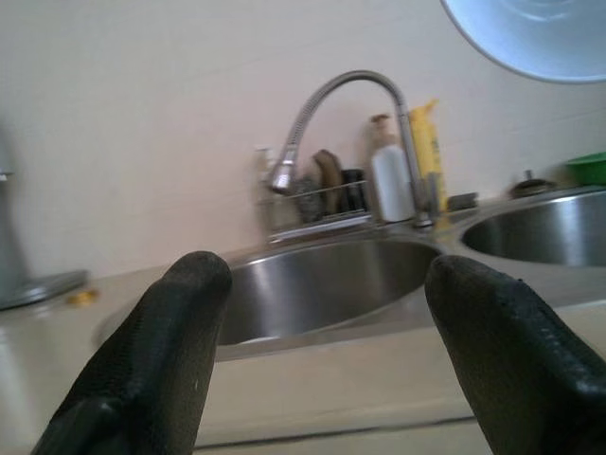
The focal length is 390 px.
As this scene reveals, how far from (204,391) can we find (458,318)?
0.195 feet

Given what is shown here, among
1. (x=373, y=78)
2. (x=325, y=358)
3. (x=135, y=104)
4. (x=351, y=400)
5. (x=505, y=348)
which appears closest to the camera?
(x=505, y=348)

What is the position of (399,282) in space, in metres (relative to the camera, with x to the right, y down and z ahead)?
(0.141, 0.084, 0.581)

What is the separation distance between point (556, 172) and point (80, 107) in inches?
37.64

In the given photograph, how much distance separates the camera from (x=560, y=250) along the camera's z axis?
0.577 m

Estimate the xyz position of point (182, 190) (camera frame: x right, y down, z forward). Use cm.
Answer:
(-25.7, -7.7, 81.4)

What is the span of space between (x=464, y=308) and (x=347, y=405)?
16.1 cm

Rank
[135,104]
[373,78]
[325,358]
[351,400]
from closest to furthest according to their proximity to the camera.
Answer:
1. [351,400]
2. [325,358]
3. [373,78]
4. [135,104]

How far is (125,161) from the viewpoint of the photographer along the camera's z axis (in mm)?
824

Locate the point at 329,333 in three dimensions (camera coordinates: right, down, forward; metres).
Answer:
(0.020, 0.085, 0.309)

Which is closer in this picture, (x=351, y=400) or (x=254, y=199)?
(x=351, y=400)

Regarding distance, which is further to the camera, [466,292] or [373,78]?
[373,78]

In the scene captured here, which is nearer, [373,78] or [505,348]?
[505,348]

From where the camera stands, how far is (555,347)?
0.201ft

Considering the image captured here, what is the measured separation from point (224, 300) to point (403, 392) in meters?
0.159

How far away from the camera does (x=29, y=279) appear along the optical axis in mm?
855

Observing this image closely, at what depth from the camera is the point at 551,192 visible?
0.634m

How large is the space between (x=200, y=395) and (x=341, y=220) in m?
0.613

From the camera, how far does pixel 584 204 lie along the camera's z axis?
586 millimetres

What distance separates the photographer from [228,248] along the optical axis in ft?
2.664

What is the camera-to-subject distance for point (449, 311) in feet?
0.302

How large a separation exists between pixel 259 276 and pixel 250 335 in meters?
0.096

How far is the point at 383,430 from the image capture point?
199 millimetres
